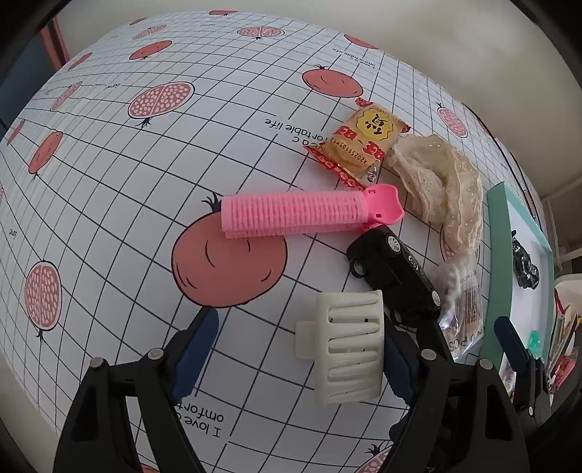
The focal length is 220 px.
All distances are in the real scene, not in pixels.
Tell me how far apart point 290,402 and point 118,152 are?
8.93 inches

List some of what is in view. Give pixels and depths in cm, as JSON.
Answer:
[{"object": "black toy car", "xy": [395, 271], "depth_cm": 12.3}, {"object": "pink roller clip", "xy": [309, 213], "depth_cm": 13.0}, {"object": "snack packet", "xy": [364, 146], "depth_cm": 15.1}, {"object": "counter", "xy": [109, 175], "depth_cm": 12.9}]

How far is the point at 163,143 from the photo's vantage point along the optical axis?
145mm

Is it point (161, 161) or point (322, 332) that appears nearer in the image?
point (322, 332)

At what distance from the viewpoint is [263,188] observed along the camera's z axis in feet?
0.488

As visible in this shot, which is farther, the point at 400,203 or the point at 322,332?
the point at 400,203

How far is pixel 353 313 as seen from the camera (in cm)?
9.4

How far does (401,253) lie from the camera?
120mm

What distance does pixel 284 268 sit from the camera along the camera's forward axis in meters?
0.134

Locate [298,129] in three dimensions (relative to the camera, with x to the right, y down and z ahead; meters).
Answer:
(0.008, -0.100, 0.173)

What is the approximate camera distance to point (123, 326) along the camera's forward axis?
10.5 cm

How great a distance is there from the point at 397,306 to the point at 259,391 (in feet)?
0.326

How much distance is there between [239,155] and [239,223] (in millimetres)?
62

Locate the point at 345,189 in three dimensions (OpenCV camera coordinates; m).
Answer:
(0.041, -0.042, 0.156)

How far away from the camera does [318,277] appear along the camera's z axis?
0.443ft

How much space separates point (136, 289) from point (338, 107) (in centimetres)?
23.7

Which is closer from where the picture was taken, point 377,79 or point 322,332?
point 322,332

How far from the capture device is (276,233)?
5.29 inches
